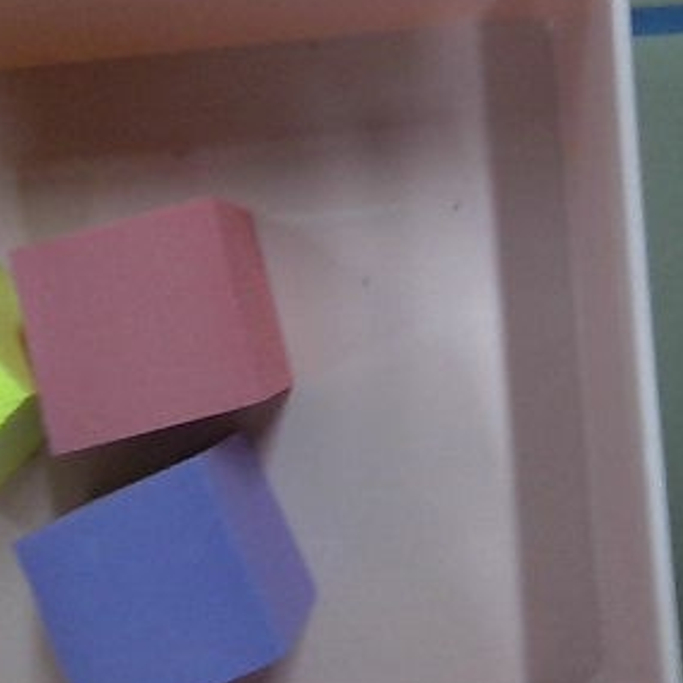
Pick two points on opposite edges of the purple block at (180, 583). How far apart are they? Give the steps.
Actual size ~ 8.1 cm
Edges: (51, 641), (292, 533)
Size in the image = sqrt((292 - 51)**2 + (641 - 533)**2) = 264 px
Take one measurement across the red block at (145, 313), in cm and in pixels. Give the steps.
Actual size ~ 6.0 cm
Edges: (122, 221), (174, 423)
Size in the image = sqrt((174 - 122)**2 + (423 - 221)**2) = 209 px
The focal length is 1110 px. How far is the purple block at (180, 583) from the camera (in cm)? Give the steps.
Distance = focal length * actual size / size in the image = 1110 * 8.1 / 264 = 34.1 cm
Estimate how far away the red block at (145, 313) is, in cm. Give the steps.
Distance = focal length * actual size / size in the image = 1110 * 6.0 / 209 = 31.9 cm
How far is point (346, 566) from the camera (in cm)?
37.1
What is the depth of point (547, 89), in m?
0.375
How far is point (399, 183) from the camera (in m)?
0.377
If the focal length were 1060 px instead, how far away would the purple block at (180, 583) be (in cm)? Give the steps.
Distance = focal length * actual size / size in the image = 1060 * 8.1 / 264 = 32.5 cm
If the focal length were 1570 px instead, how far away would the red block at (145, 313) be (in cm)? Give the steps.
Distance = focal length * actual size / size in the image = 1570 * 6.0 / 209 = 45.1 cm
